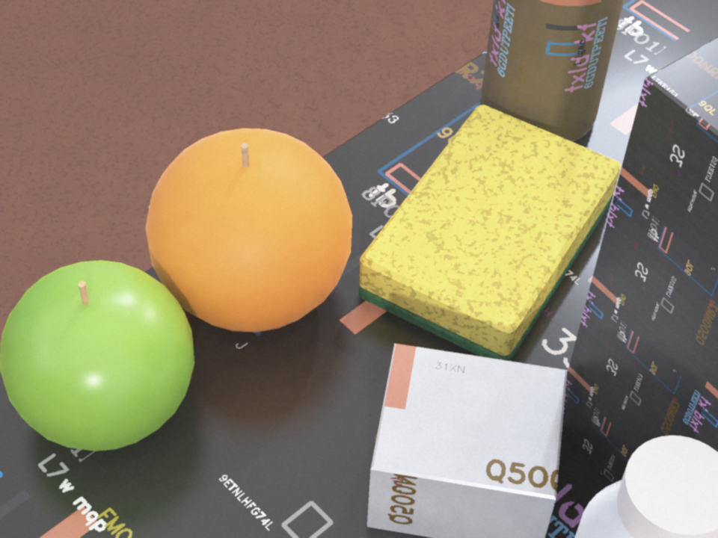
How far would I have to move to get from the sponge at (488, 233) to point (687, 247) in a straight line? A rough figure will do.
Approximately 15 cm.

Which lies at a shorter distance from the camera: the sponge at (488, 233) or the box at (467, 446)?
The box.

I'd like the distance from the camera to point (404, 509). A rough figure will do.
Approximately 45 cm.

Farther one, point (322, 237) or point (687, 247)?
Point (322, 237).

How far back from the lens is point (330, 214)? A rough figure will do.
Approximately 48 cm.

